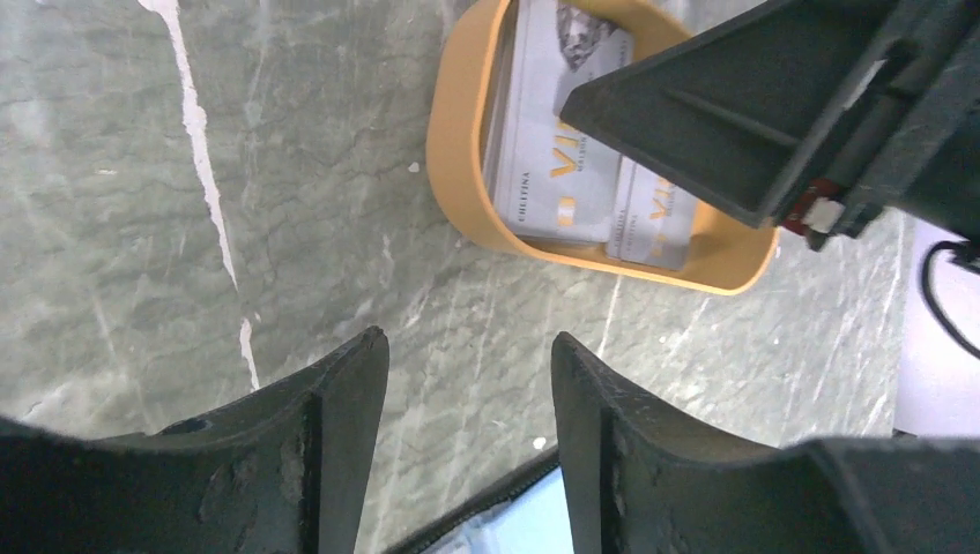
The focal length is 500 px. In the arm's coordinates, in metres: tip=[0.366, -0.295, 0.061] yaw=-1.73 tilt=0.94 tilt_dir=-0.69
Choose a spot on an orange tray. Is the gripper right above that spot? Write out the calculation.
Orange tray: pixel (729, 253)
Where the gripper would land: (394, 311)
Gap right in the picture ≈ 0.172 m
Gap up in the picture ≈ 0.019 m
Picture right, in the arm's axes = (cos(yaw), sin(yaw)) = (cos(-1.73), sin(-1.73)) = (-0.159, -0.987)
Picture up, in the arm's axes = (-sin(yaw), cos(yaw)) = (0.987, -0.159)
Move = gap right × picture right + gap up × picture up = 0.172 × (-0.159, -0.987) + 0.019 × (0.987, -0.159) = (-0.009, -0.173) m
Goal = tip + move = (0.366, -0.295) + (-0.009, -0.173) = (0.357, -0.468) m
Distance to move = √((-0.009)² + (-0.173)²) = 0.173 m
Lined up (within 0.02 m)? 0.173 ≥ 0.02, so no
